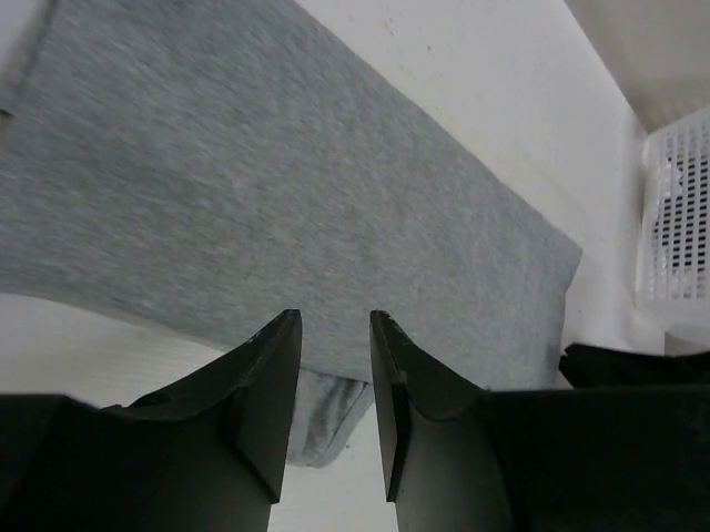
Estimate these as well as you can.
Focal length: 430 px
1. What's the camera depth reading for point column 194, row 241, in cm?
About 20 centimeters.
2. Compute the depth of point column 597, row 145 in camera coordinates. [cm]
Roughly 52 centimeters.
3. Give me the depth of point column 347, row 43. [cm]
That's 26 centimeters.
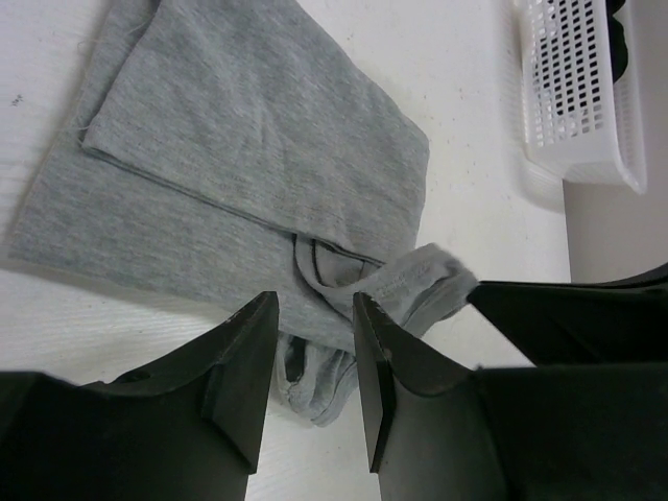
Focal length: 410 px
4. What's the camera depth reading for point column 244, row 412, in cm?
About 10 centimeters.
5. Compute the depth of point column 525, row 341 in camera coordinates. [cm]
Roughly 21 centimeters.
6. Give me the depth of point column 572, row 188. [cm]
That's 69 centimeters.
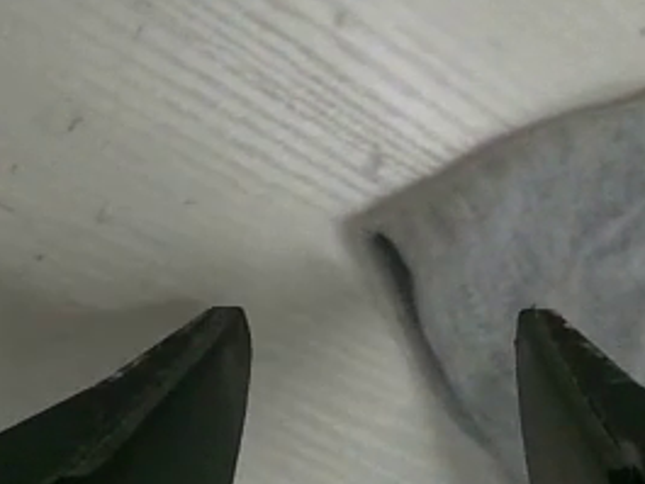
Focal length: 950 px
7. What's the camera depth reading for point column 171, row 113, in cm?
About 15 centimeters.
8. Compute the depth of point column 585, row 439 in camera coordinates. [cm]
Roughly 9 centimeters.
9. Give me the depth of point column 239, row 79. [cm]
That's 16 centimeters.
